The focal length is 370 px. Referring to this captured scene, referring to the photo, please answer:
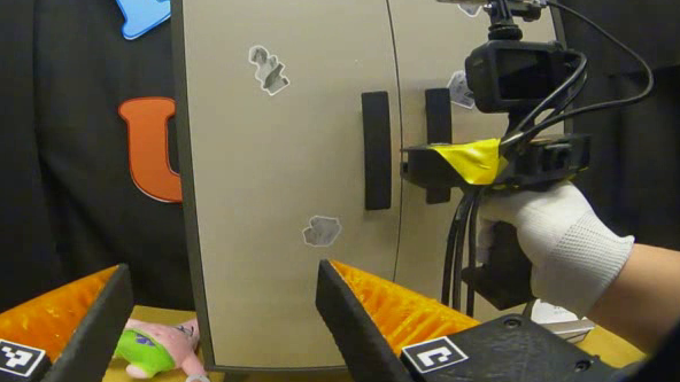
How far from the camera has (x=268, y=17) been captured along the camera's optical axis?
36.6 centimetres

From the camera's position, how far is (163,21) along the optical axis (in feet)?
2.435

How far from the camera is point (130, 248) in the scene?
2.873ft

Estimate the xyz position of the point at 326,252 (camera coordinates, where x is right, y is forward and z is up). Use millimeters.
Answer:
(-13, 459, -88)

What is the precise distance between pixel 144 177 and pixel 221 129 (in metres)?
0.568

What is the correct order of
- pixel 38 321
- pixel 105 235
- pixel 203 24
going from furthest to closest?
1. pixel 105 235
2. pixel 203 24
3. pixel 38 321

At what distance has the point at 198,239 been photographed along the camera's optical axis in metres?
0.434

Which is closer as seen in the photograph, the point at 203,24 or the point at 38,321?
the point at 38,321

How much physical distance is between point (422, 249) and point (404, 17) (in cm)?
32.7

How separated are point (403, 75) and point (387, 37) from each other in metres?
0.054

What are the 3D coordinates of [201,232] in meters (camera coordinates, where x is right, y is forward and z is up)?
(-0.166, 0.432, -0.063)

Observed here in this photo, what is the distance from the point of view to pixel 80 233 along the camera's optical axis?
2.754 feet

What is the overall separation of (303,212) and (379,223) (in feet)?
0.313

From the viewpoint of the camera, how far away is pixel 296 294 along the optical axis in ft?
1.554

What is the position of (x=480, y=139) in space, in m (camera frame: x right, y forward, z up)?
(0.183, 0.448, 0.063)

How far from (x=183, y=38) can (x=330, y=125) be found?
20.8 centimetres

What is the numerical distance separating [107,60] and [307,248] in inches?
29.82

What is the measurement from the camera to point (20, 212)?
65.4 centimetres

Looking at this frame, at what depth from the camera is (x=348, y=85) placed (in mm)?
402

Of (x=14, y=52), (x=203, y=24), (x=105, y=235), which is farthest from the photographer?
(x=105, y=235)

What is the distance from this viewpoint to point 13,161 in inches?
24.53

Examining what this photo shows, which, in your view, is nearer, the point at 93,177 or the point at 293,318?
the point at 293,318

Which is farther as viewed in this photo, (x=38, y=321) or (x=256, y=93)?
(x=256, y=93)
